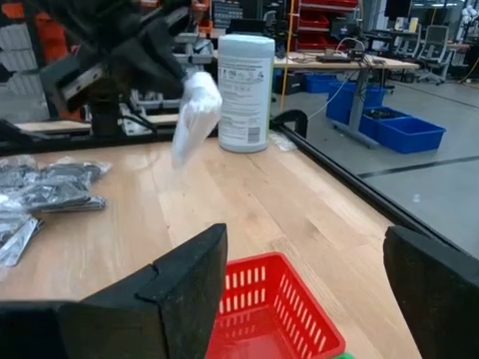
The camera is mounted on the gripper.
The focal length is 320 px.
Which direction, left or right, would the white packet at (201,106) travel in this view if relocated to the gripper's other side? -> Right
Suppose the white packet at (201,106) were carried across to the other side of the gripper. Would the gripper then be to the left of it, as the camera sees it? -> Yes
